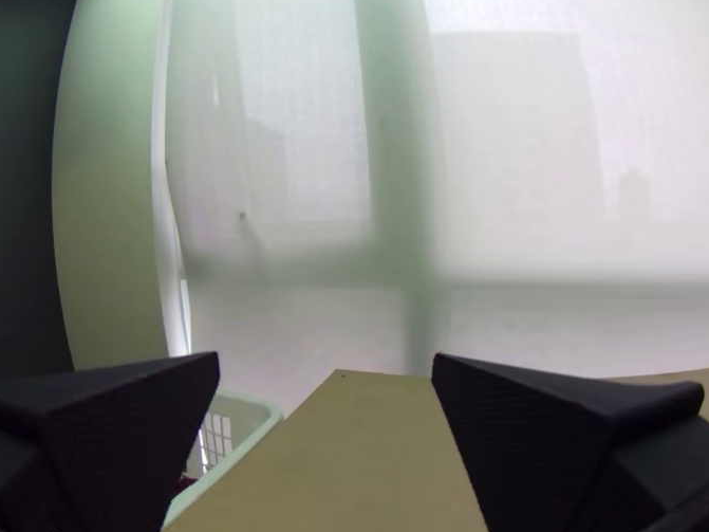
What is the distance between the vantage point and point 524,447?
63mm

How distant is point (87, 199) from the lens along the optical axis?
0.811 meters

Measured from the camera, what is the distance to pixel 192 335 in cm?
75.5

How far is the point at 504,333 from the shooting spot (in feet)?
1.886

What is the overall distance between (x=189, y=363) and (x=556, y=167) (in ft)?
1.993

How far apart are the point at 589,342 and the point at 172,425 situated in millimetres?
642

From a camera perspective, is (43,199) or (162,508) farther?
(43,199)

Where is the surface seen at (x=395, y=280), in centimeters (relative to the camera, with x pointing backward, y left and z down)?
(-61.8, -7.0, 2.5)

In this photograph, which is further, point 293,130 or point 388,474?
point 293,130

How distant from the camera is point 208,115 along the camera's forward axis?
678mm

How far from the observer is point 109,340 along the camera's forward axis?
84.8cm

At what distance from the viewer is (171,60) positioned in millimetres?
690

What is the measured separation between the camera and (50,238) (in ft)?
2.864

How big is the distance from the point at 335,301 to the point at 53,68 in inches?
48.60

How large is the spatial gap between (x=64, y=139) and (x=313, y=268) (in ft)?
3.058

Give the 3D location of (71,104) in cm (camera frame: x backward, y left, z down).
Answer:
(-80.2, 87.4, -51.8)

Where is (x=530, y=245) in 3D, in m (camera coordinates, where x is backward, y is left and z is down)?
(-0.549, -0.290, -0.033)

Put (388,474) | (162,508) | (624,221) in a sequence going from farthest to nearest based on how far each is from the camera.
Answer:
1. (624,221)
2. (388,474)
3. (162,508)

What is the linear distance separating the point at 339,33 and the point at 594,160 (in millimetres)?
506

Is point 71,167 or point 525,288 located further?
point 71,167

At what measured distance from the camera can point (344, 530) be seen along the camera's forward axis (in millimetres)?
248

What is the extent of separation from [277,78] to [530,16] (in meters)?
0.500

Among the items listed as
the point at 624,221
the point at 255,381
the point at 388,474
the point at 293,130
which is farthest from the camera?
the point at 255,381
